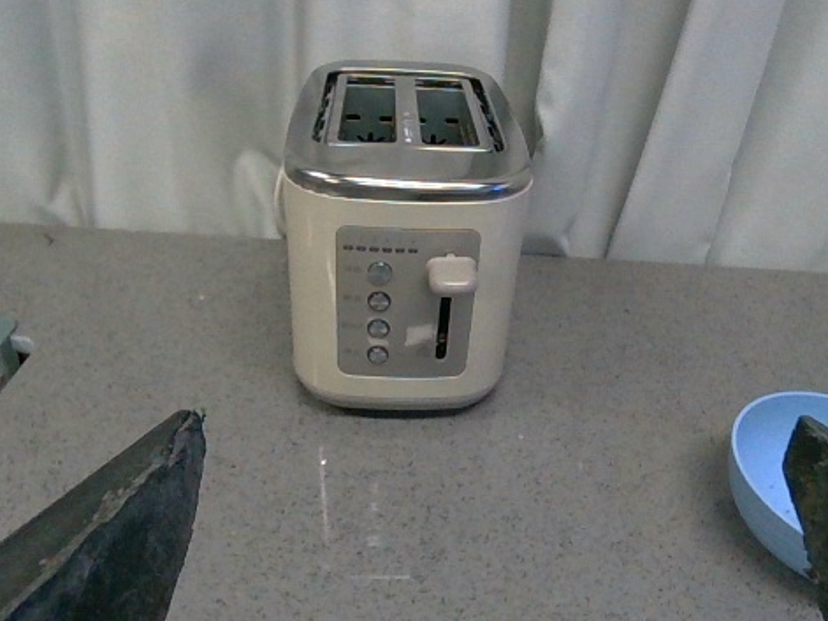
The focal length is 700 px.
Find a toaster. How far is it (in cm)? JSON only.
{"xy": [406, 178], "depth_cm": 39.3}
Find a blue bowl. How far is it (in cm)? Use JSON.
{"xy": [765, 424], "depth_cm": 45.0}
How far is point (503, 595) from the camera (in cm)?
38.2
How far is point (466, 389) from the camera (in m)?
0.479
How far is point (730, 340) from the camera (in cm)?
60.9
